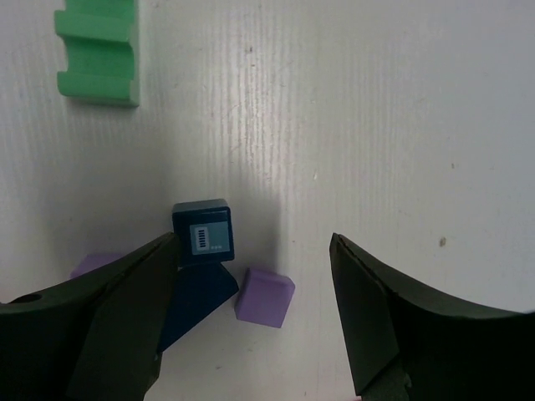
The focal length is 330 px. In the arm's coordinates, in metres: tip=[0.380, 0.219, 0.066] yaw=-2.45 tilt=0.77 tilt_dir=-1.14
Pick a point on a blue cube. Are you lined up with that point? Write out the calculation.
Blue cube: at (201, 223)
Going straight down, the gripper lands at: (236, 219)
Offset right in the picture: about -0.021 m
Offset up in the picture: about 0.004 m
Picture right, in the arm's axes = (cos(yaw), sin(yaw)) = (cos(-2.45), sin(-2.45)) = (-0.770, -0.638)
Picture up, in the arm's axes = (-sin(yaw), cos(yaw)) = (0.638, -0.770)
Move = offset right * picture right + offset up * picture up = -0.021 * (-0.770, -0.638) + 0.004 * (0.638, -0.770) = (0.019, 0.010) m
New position = tip + move = (0.380, 0.219) + (0.019, 0.010) = (0.399, 0.229) m
Distance to move = sqrt(0.019^2 + 0.010^2) = 0.021 m
Lined up (within 0.02 m)? 0.021 >= 0.02, so no
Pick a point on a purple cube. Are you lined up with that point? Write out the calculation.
Purple cube: at (262, 304)
Going straight down, the gripper lands at: (236, 219)
Offset right in the picture: about 0.014 m
Offset up in the picture: about -0.051 m
Picture right, in the arm's axes = (cos(yaw), sin(yaw)) = (cos(-2.45), sin(-2.45)) = (-0.770, -0.638)
Picture up, in the arm's axes = (-sin(yaw), cos(yaw)) = (0.638, -0.770)
Move = offset right * picture right + offset up * picture up = 0.014 * (-0.770, -0.638) + (-0.051) * (0.638, -0.770) = (-0.043, 0.030) m
New position = tip + move = (0.380, 0.219) + (-0.043, 0.030) = (0.337, 0.249) m
Distance to move = sqrt((-0.043)^2 + 0.030^2) = 0.052 m
Lined up (within 0.02 m)? 0.052 >= 0.02, so no
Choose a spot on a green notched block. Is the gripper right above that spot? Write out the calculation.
Green notched block: at (99, 32)
Going straight down, the gripper lands at: (236, 219)
Offset right in the picture: about -0.065 m
Offset up in the picture: about 0.093 m
Picture right, in the arm's axes = (cos(yaw), sin(yaw)) = (cos(-2.45), sin(-2.45)) = (-0.770, -0.638)
Picture up, in the arm's axes = (-sin(yaw), cos(yaw)) = (0.638, -0.770)
Move = offset right * picture right + offset up * picture up = -0.065 * (-0.770, -0.638) + 0.093 * (0.638, -0.770) = (0.109, -0.030) m
New position = tip + move = (0.380, 0.219) + (0.109, -0.030) = (0.489, 0.189) m
Distance to move = sqrt(0.109^2 + (-0.030)^2) = 0.113 m
Lined up (within 0.02 m)? 0.113 >= 0.02, so no
